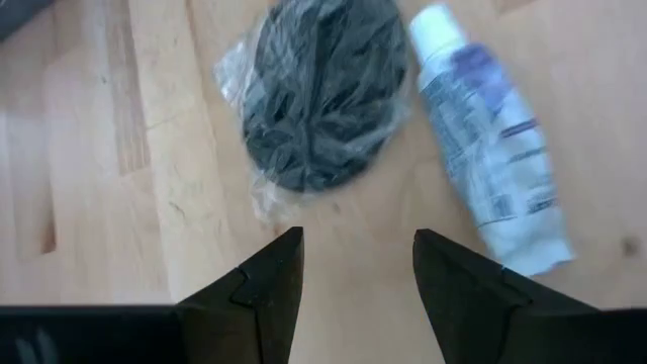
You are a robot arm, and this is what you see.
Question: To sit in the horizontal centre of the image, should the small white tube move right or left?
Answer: left

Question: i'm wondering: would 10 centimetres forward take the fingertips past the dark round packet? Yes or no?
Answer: yes

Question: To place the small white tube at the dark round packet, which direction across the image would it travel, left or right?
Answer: left

